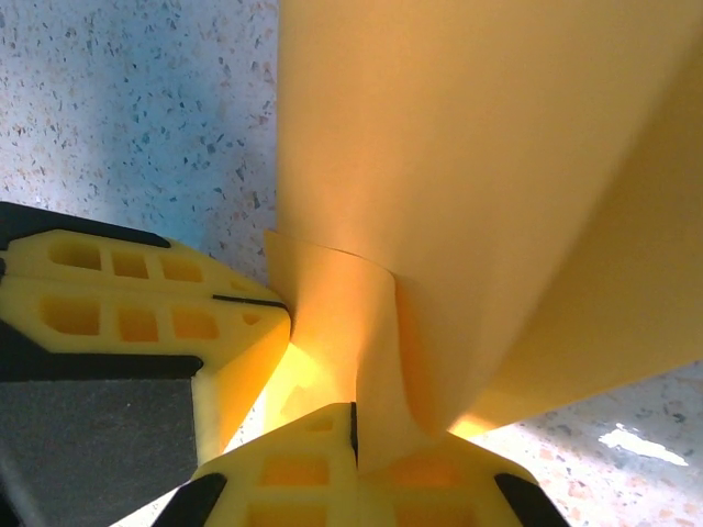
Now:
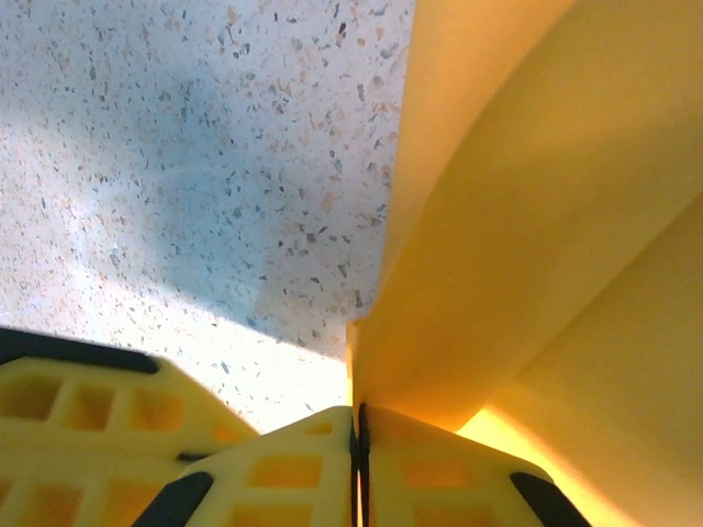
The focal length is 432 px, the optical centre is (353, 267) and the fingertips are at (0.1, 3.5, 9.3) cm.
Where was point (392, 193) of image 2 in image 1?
[274, 88]
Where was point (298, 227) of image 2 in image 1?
[199, 140]
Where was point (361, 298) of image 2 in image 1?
[258, 198]
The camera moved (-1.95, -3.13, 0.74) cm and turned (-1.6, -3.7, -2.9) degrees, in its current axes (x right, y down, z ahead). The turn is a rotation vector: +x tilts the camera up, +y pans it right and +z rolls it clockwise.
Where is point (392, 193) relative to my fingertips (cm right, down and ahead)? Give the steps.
In image 1: (274, 88)
Lens distortion: small
With the camera's turn undone = (274, 88) rotated by (1.6, 3.7, 2.9) degrees = (311, 72)
Disparity in y = 72 - 193 = -121 px
Pixels from centre = 72 - 267 = -195 px
Depth = (focal length × move down - pixels from centre × move ahead) / disparity = (432 × (-3.13) - (-195) × 0.74) / (-121) = (-1352.16 - (-144.3)) / (-121) = -1207.86 / (-121) = 10.0 cm
Right of the camera = (x - centre x) × depth / focal length = (392 - 353) × 10.0 / 432 = 0.9 cm
Down from the camera = (y - centre y) × depth / focal length = (193 - 267) × 10.0 / 432 = -1.7 cm
Offset = (right, down, depth) - fingertips = (0.9, -1.7, 10.0) - (0.1, 3.5, 9.3) = (0.8, -5.2, 0.7) cm
Between the fingers? no
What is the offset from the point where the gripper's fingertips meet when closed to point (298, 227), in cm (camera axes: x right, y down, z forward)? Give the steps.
In image 1: (199, 140)
Lens distortion: small
With the camera's turn undone = (199, 140) rotated by (1.6, 3.7, 2.9) degrees = (235, 123)
Disparity in y = 123 - 227 = -104 px
Pixels from centre = 123 - 267 = -144 px
Depth = (focal length × move down - pixels from centre × move ahead) / disparity = (432 × (-3.13) - (-144) × 0.74) / (-104) = (-1352.16 - (-106.56)) / (-104) = -1245.6 / (-104) = 12.0 cm
Right of the camera = (x - centre x) × depth / focal length = (298 - 353) × 12.0 / 432 = -1.5 cm
Down from the camera = (y - centre y) × depth / focal length = (227 - 267) × 12.0 / 432 = -1.1 cm
Offset = (right, down, depth) - fingertips = (-1.5, -1.1, 12.0) - (0.1, 3.5, 9.3) = (-1.6, -4.6, 2.7) cm
Between the fingers? no
